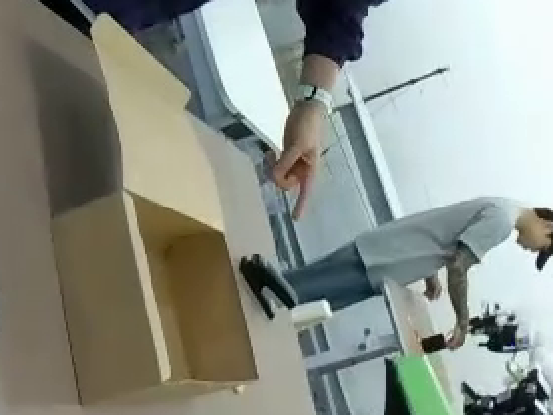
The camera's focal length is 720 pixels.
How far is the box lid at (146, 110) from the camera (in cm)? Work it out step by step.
Real span ≈ 21.3 cm
Endpoints: (122, 29), (177, 211)
Span in the image = √((177 − 122)² + (211 − 29)²) = 190 px
Depth = focal length × real span ÷ span in the image = 720 × 21.3 ÷ 190 = 80.7 cm
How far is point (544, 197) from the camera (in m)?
4.01
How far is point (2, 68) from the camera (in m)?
0.70
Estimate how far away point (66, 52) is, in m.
0.83
